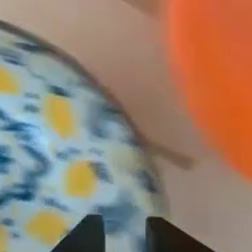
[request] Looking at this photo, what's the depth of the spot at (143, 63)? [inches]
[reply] About 6.1 in.
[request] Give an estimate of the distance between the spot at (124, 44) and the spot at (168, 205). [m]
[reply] About 0.068 m.
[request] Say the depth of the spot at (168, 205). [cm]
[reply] About 17.9 cm.
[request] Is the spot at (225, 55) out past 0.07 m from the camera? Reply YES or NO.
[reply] YES.
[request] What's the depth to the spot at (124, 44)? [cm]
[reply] About 15.4 cm.
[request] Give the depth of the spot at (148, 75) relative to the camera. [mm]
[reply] About 158 mm.
